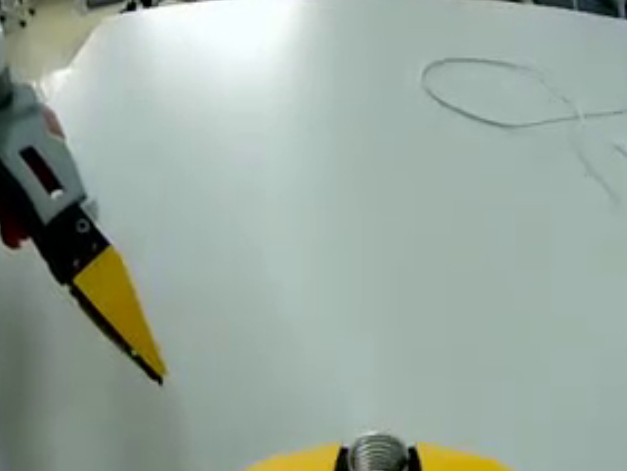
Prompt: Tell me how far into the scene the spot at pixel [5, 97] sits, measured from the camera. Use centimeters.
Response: 16 centimeters

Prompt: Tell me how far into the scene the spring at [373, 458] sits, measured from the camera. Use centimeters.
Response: 11 centimeters

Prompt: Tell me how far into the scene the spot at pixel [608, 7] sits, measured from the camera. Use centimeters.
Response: 195 centimeters

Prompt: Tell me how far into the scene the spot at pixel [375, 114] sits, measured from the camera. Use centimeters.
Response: 40 centimeters

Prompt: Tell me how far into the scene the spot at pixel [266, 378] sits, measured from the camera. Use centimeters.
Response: 23 centimeters

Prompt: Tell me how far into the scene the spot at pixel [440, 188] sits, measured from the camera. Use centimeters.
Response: 33 centimeters

